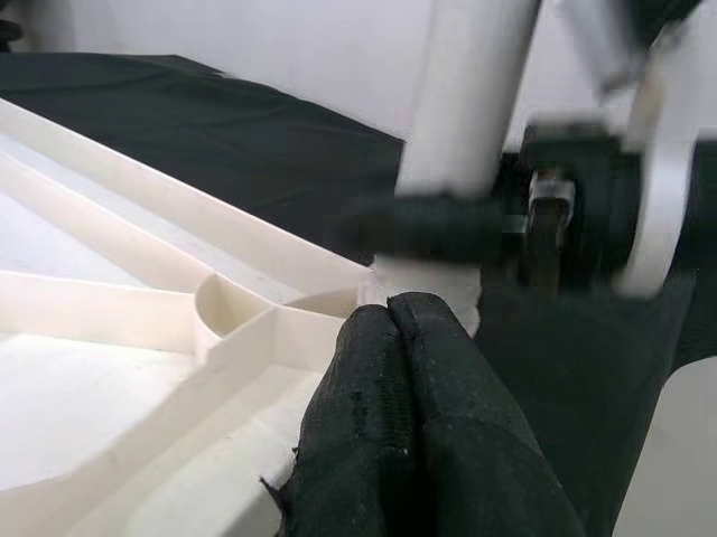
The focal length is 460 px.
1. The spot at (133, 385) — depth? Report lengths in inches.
7.3 inches.
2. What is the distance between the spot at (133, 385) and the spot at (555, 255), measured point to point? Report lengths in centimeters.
17.2 centimeters.
